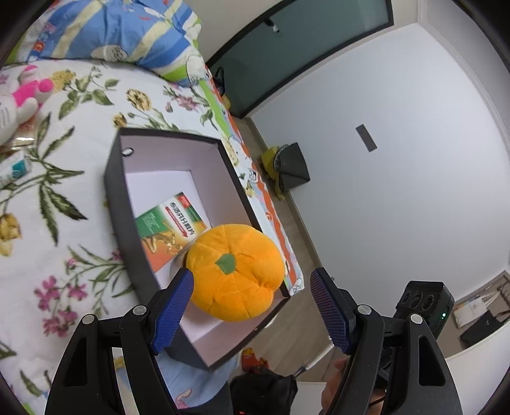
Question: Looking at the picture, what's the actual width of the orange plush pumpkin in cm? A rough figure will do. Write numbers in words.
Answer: Thirteen centimetres

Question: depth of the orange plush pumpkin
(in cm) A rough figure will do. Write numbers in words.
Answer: Twenty-five centimetres

